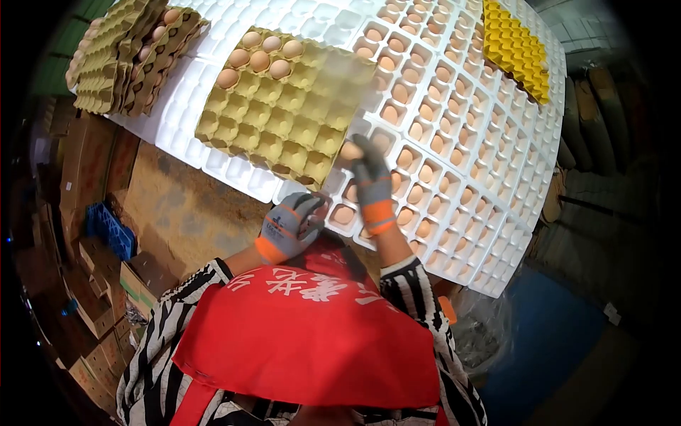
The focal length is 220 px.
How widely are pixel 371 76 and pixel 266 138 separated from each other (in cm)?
23.8

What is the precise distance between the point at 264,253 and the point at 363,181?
0.664ft

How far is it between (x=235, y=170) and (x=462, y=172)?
535 millimetres

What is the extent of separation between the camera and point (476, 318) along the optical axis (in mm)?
1510

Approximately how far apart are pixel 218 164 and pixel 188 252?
1216 mm

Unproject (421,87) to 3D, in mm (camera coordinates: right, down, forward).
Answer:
(173, -257, 398)

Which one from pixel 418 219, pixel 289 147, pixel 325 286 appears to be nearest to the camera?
pixel 325 286

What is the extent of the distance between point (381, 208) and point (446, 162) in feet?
0.72

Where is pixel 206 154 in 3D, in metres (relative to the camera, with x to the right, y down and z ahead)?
(-0.297, -0.114, 0.401)

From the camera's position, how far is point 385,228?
0.35 m

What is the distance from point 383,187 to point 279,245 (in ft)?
0.65

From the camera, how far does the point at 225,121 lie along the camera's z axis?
381 millimetres

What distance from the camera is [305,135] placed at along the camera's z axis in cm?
40.0

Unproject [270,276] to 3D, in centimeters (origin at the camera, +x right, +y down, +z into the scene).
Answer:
(-9.3, 9.1, 26.4)

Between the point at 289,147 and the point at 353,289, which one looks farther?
the point at 289,147

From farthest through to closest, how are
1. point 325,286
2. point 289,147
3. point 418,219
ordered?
point 418,219 → point 289,147 → point 325,286

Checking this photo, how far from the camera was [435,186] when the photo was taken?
454 mm

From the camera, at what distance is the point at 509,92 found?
0.42m

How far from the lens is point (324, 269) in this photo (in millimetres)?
402

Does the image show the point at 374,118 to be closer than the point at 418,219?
Yes

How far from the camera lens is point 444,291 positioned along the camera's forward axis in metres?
1.62

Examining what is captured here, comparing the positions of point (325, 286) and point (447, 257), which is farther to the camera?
point (447, 257)

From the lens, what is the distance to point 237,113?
38.5 cm
